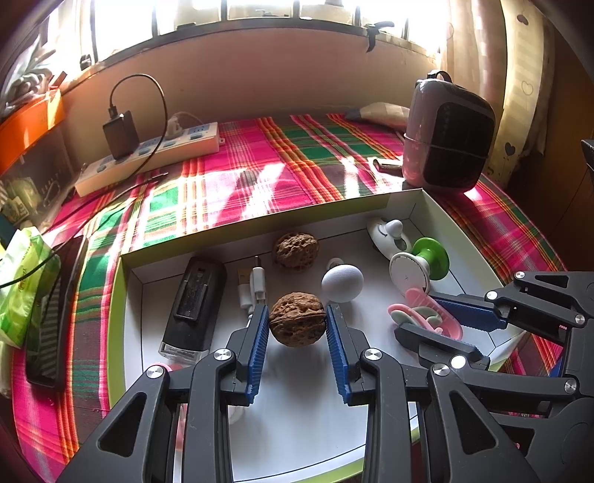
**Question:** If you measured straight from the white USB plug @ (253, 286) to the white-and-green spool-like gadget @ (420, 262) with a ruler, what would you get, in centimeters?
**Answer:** Just about 10.1 centimeters.

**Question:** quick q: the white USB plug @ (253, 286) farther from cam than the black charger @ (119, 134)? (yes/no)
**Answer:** No.

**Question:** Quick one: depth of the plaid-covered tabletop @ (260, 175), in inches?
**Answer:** 9.1 inches or so.

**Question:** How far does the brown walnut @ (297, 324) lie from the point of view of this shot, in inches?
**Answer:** About 4.2 inches.

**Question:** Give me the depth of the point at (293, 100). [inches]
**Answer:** The point at (293, 100) sits about 15.7 inches away.

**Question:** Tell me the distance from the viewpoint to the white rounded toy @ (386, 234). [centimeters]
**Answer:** 15.0 centimeters, roughly.

